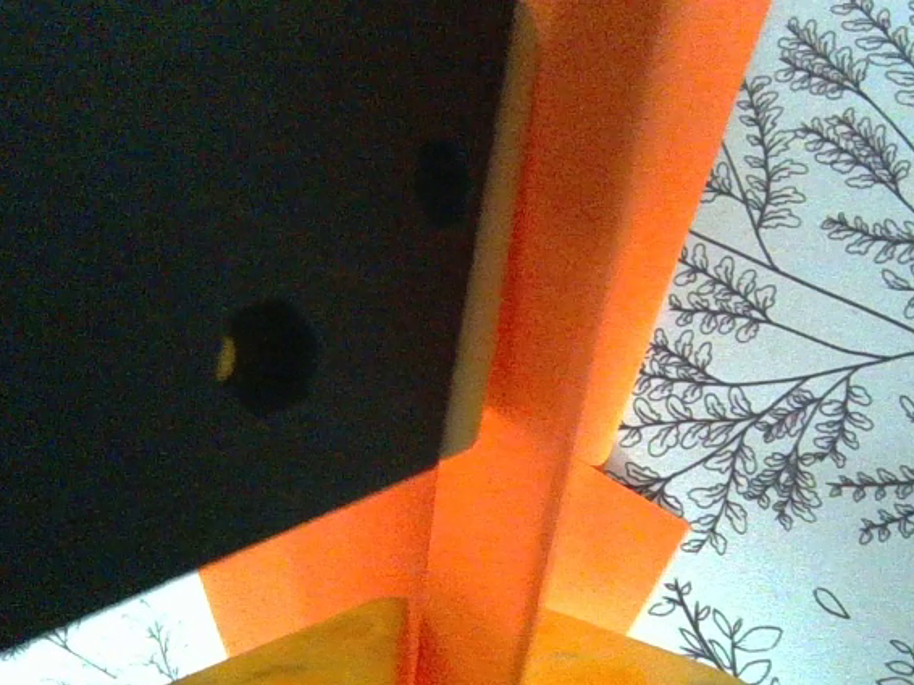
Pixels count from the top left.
The approach depth from the fingertips to the paper at (x=782, y=427) is about 1.5 centimeters.
The lateral correction needed for the paper at (x=782, y=427) is to the right.
In the camera picture, the vertical way to aim at the paper at (x=782, y=427) is up.
